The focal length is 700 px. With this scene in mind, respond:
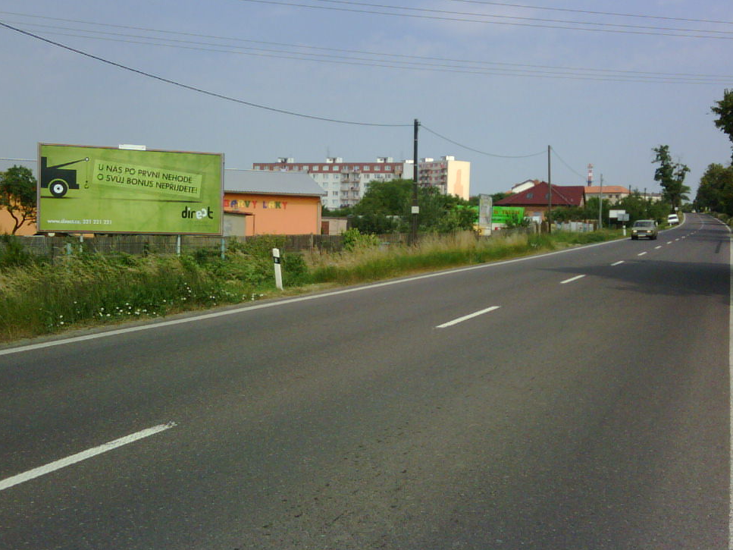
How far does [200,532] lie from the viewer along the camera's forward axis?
3614 millimetres

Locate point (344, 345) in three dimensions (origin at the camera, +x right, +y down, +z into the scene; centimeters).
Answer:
(-27, 87, 866)

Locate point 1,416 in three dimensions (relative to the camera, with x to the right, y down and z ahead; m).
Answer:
(-2.91, 1.13, 5.61)

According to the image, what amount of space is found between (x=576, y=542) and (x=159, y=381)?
4453mm

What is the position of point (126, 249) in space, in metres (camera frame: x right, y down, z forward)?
(-5.97, -0.64, 17.45)

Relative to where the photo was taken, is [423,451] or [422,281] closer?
[423,451]

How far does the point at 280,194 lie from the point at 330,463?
160 ft

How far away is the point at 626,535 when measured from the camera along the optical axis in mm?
3619

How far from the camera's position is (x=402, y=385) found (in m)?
6.68

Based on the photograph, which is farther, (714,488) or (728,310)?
(728,310)

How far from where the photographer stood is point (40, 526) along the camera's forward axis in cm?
370

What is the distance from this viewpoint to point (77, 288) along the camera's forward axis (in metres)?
11.4

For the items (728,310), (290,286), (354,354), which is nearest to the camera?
(354,354)

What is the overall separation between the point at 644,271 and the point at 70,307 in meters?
16.4

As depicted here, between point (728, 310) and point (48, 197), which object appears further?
point (48, 197)

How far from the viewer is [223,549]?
345 centimetres

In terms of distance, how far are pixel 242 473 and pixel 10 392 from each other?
3.10m

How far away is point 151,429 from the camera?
5260 millimetres

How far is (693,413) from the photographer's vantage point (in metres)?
5.81

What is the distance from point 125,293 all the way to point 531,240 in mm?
27318

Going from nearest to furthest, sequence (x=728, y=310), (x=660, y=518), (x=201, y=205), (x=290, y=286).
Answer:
(x=660, y=518) → (x=728, y=310) → (x=290, y=286) → (x=201, y=205)

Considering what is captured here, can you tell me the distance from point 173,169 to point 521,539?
58.8ft

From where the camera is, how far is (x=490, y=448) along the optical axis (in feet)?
16.1
